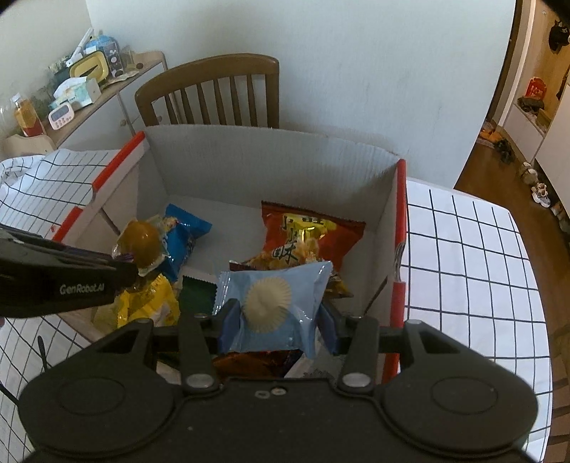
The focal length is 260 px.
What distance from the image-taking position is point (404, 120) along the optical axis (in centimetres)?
87.1

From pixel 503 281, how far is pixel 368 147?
0.244 meters

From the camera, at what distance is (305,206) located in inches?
11.30

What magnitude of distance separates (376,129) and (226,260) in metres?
0.925

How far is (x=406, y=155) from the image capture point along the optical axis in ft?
3.280

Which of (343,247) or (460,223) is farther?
(460,223)

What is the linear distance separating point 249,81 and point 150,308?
793 mm

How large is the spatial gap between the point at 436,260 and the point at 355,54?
2.614 ft

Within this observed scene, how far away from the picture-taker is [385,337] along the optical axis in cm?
8.7

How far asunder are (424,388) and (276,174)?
24.1 cm

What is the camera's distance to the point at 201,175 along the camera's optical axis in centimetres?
29.2

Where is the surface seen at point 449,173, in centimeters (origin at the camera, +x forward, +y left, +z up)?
(100.1, -77.8, 31.6)

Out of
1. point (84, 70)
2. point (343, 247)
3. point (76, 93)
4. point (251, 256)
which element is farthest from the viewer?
point (84, 70)

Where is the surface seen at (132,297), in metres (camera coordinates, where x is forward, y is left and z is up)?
(0.187, 0.118, -0.044)

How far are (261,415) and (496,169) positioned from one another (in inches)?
94.20

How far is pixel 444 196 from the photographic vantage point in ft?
1.054

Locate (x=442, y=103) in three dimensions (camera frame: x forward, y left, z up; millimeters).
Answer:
(755, -612, 521)

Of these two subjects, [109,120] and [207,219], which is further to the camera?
[109,120]

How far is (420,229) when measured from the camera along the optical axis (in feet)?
0.957

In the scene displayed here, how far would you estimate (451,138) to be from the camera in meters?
0.862

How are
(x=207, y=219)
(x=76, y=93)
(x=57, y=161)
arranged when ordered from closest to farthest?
(x=207, y=219) → (x=57, y=161) → (x=76, y=93)

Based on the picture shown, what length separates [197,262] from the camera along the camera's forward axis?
276 millimetres
